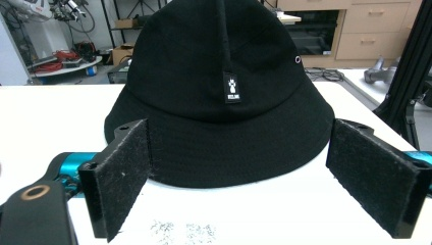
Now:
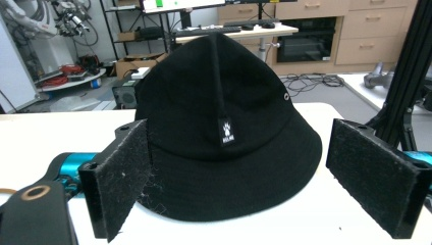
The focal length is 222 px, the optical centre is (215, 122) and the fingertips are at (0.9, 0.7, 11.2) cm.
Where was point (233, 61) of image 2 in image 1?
[241, 13]
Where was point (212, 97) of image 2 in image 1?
[216, 51]
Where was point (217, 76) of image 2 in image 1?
[223, 23]
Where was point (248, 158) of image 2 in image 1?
[255, 121]
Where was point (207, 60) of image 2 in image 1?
[211, 8]
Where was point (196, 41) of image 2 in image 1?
out of view
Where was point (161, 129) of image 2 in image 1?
[157, 88]
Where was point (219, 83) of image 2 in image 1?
[225, 31]
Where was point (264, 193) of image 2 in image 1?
[273, 159]
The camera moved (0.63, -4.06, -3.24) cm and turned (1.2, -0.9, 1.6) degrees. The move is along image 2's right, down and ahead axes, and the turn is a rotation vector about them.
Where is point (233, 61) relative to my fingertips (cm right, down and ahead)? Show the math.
Same point in image 1: (241, 13)
Lens distortion: small
With the camera's turn undone = (241, 13) rotated by (-1.2, 0.9, -1.6) degrees = (241, 18)
Shift in y = 18 - 61 = -43 px
Pixels from centre = 18 - 122 = -104 px
Depth = (focal length * move down - pixels from centre * move ahead) / shift = (222 * (-4.06) - (-104) * (-3.24)) / (-43) = (-901.32 - 336.96) / (-43) = -1238.28 / (-43) = 28.8 cm
Right of the camera = (x - centre x) * depth / focal length = (233 - 215) * 28.8 / 222 = 2.3 cm
Down from the camera = (y - centre y) * depth / focal length = (61 - 122) * 28.8 / 222 = -7.9 cm
Offset = (right, down, depth) - fingertips = (2.3, -7.9, 28.8) - (0.9, 0.7, 11.2) = (1.4, -8.6, 17.6) cm
If I closed now, would that point be between the fingertips? no
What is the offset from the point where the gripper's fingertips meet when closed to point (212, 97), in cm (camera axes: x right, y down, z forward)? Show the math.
Same point in image 1: (216, 51)
Lens distortion: small
With the camera's turn undone = (216, 51) rotated by (-1.2, 0.9, -1.6) degrees = (218, 56)
Shift in y = 56 - 97 = -41 px
Pixels from centre = 56 - 122 = -66 px
Depth = (focal length * move down - pixels from centre * move ahead) / shift = (222 * (-4.06) - (-66) * (-3.24)) / (-41) = (-901.32 - 213.84) / (-41) = -1115.16 / (-41) = 27.2 cm
Right of the camera = (x - centre x) * depth / focal length = (212 - 215) * 27.2 / 222 = -0.4 cm
Down from the camera = (y - centre y) * depth / focal length = (97 - 122) * 27.2 / 222 = -3.1 cm
Offset = (right, down, depth) - fingertips = (-0.4, -3.1, 27.2) - (0.9, 0.7, 11.2) = (-1.3, -3.8, 16.0) cm
If I closed now, would that point be between the fingertips? no
